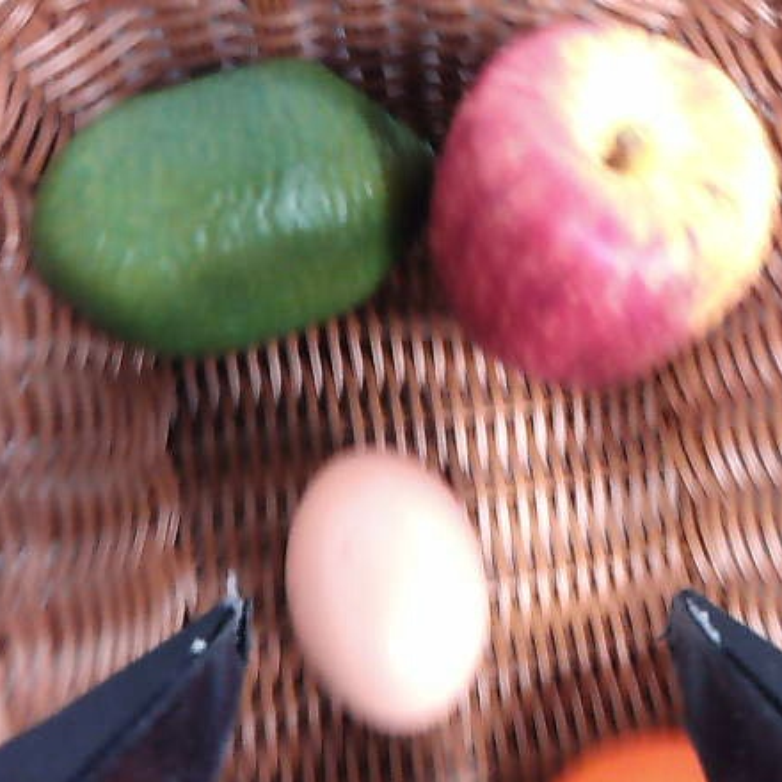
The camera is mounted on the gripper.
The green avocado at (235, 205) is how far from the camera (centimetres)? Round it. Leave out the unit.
16
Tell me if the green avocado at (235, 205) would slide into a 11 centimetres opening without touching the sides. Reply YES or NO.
YES.
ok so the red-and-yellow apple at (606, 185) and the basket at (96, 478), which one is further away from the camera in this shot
basket
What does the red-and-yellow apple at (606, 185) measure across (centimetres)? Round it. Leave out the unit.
7
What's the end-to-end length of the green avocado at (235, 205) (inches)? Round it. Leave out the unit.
3
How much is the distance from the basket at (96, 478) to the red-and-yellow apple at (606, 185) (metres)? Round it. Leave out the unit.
0.12
